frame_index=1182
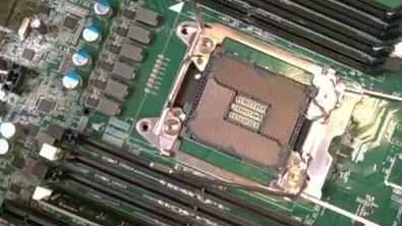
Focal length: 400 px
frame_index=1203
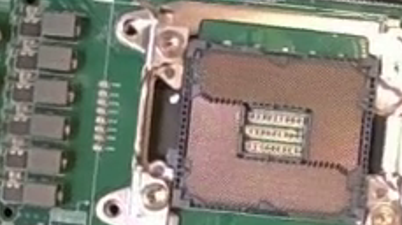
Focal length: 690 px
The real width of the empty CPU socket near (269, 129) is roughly 6cm.
